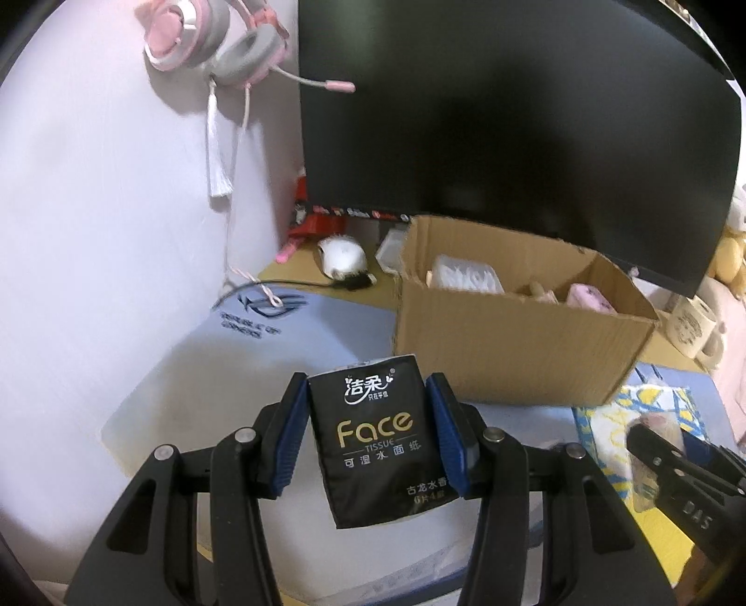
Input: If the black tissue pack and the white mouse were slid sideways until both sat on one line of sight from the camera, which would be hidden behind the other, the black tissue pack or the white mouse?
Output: the white mouse
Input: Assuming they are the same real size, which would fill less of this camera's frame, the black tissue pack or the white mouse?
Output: the white mouse
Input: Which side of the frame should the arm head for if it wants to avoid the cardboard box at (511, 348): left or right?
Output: left
